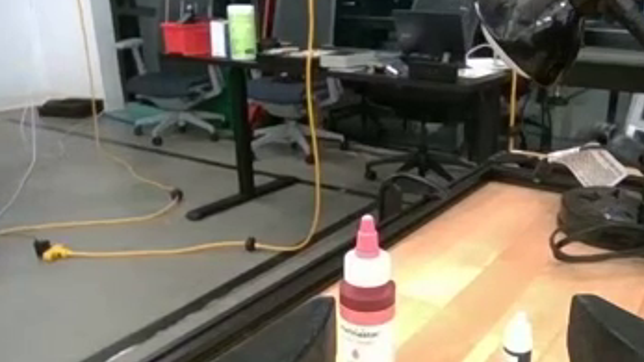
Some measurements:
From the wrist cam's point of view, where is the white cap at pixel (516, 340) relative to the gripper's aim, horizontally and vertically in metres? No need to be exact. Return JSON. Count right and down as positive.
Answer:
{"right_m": 0.06, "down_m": 0.15}
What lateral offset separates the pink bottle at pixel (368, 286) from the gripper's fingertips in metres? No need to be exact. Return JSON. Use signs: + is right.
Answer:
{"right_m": -0.03}
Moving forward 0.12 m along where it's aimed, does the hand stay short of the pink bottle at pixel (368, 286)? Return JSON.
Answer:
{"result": true}
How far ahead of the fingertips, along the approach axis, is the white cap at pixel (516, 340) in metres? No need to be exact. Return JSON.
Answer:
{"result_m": 0.25}
